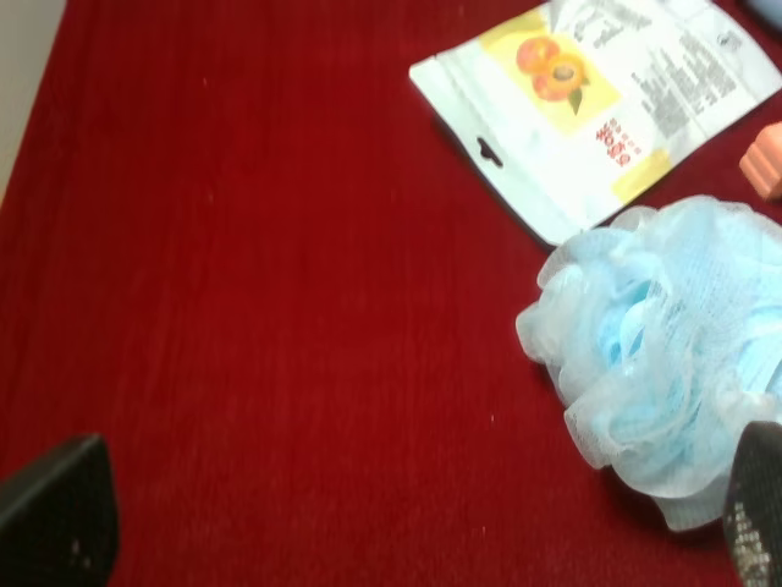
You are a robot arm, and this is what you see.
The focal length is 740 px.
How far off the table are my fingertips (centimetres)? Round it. 23
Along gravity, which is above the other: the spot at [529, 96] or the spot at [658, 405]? spot at [658, 405]
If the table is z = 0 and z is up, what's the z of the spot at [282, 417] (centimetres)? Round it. 0
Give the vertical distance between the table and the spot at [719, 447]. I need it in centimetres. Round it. 9
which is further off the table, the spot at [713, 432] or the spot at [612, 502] spot at [713, 432]
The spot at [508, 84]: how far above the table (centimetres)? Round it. 2
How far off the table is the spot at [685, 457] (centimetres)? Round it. 8
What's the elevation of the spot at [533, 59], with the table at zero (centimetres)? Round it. 2
